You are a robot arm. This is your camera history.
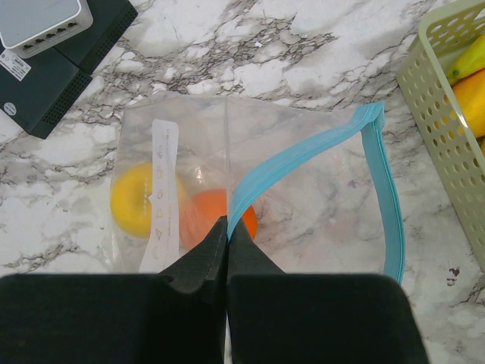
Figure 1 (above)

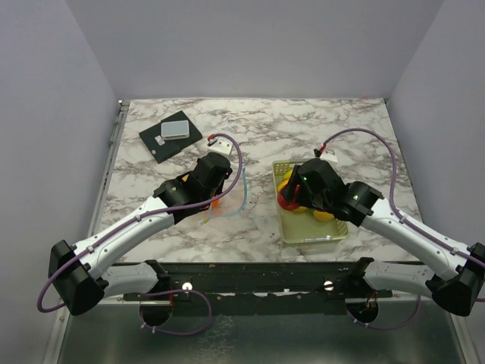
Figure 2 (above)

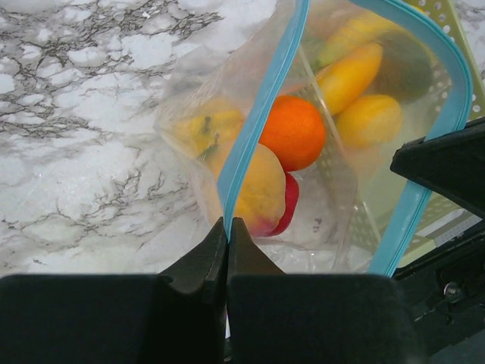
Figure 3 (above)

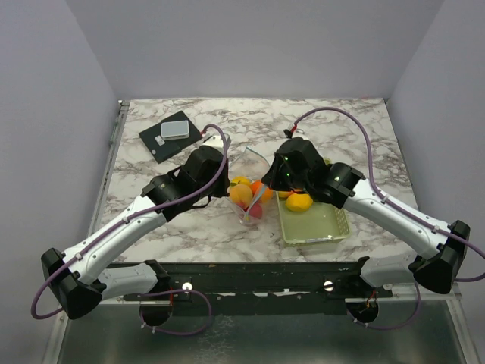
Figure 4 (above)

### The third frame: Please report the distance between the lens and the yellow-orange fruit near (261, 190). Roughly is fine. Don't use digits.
Two hundred nineteen millimetres.

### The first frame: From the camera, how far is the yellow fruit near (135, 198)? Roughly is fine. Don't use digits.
Two hundred seventy-seven millimetres.

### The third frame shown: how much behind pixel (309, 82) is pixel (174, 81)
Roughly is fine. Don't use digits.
Forty-eight millimetres.

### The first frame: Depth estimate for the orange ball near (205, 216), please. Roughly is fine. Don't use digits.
Two hundred sixty-three millimetres.

